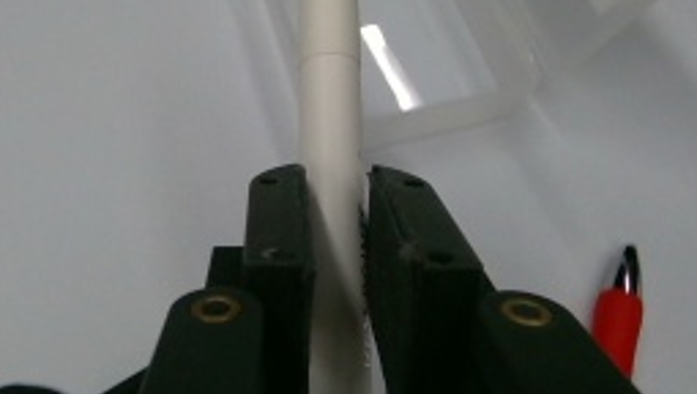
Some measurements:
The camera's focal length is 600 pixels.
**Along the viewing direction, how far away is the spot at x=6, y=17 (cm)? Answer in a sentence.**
Along the camera's viewing axis, the spot at x=6, y=17 is 19.5 cm out.

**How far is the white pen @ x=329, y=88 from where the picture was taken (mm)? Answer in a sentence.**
The white pen @ x=329, y=88 lies at roughly 94 mm from the camera.

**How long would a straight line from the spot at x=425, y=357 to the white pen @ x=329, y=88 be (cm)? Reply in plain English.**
Straight-line distance, the spot at x=425, y=357 to the white pen @ x=329, y=88: 4.3 cm.

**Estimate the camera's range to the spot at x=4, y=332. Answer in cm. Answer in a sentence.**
The range from the camera to the spot at x=4, y=332 is 15.4 cm.

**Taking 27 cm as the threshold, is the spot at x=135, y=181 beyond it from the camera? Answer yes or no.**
no

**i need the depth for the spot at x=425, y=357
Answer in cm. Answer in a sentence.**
The spot at x=425, y=357 sits 7.3 cm from the camera.

